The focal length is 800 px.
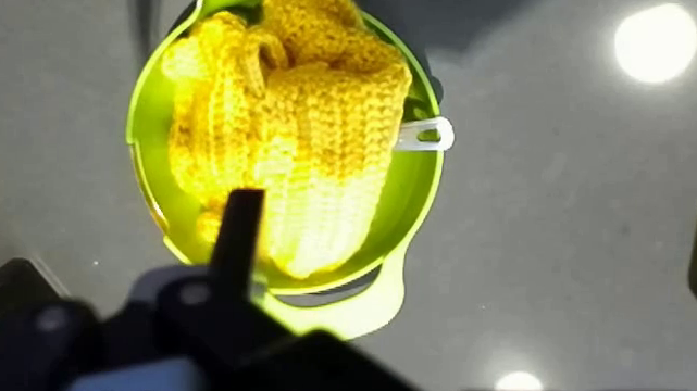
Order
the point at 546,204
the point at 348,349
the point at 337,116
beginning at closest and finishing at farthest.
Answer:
the point at 348,349, the point at 337,116, the point at 546,204

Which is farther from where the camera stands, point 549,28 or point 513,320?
point 513,320

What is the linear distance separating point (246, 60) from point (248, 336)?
0.321 meters

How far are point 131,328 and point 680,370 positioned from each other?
58.5 centimetres

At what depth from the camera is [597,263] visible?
58.7cm

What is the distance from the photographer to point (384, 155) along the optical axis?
42.7 centimetres

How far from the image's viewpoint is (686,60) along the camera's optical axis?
0.544 meters

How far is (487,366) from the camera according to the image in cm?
60.9

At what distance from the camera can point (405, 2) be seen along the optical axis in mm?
527

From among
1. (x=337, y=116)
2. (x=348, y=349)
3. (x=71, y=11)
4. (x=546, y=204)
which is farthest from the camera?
(x=546, y=204)

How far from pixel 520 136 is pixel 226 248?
45.1 cm

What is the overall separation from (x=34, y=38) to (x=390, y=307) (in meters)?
0.295

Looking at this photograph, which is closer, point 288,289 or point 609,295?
point 288,289

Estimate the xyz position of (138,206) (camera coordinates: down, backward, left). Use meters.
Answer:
(0.008, -0.564, 0.148)

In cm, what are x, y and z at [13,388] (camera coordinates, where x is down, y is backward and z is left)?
(2.2, -9.4, 3.9)

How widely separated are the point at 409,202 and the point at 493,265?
124mm

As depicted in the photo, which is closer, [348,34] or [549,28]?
[348,34]

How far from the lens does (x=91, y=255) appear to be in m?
0.575

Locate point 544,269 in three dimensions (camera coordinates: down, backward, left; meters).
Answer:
(0.054, -0.587, -0.142)

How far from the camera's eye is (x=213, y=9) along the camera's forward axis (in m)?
0.449

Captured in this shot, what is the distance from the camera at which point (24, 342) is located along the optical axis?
0.102 meters

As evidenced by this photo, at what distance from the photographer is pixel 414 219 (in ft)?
1.553

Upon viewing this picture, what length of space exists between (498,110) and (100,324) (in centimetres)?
46.6
